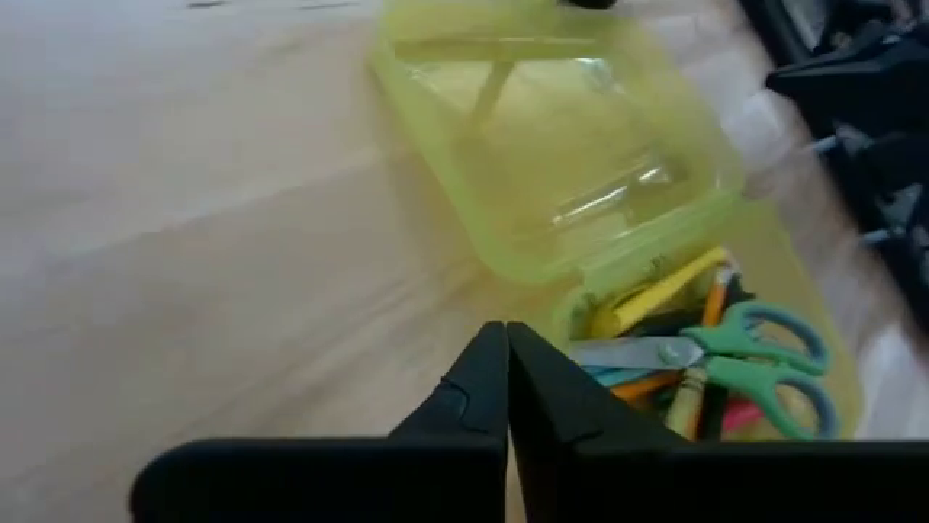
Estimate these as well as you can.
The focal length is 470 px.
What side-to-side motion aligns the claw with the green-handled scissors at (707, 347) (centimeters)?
10.8 cm to the right, more or less.

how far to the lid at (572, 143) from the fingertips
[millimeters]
It measures 192 mm.

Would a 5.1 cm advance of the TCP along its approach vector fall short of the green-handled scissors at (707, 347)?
Yes

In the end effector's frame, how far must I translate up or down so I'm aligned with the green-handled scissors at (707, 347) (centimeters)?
Go 6.2 cm down.

